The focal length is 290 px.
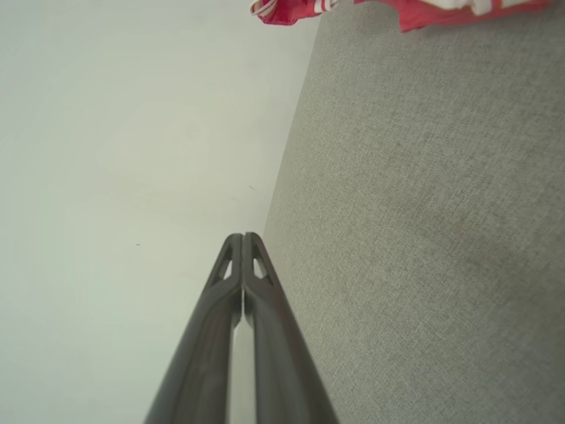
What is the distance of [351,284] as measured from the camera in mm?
238

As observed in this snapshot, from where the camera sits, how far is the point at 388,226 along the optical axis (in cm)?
21.0

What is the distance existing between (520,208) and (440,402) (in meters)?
0.106

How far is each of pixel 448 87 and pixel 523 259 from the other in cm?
10.9

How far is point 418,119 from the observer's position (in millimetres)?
203

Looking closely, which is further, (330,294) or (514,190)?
(330,294)

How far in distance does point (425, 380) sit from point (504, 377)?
0.143 feet

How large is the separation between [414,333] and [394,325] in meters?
0.015

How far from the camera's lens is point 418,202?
0.190m

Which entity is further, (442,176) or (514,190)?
(442,176)

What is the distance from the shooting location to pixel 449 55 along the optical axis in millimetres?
189

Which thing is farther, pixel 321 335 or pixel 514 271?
pixel 321 335

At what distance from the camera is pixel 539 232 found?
0.129 metres

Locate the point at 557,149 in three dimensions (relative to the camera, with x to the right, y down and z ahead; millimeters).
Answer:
(113, -25, 128)

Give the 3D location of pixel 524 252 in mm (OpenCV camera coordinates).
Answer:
(105, 18, 133)

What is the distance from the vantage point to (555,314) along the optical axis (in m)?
0.118

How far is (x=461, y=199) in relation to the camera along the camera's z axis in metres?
0.164

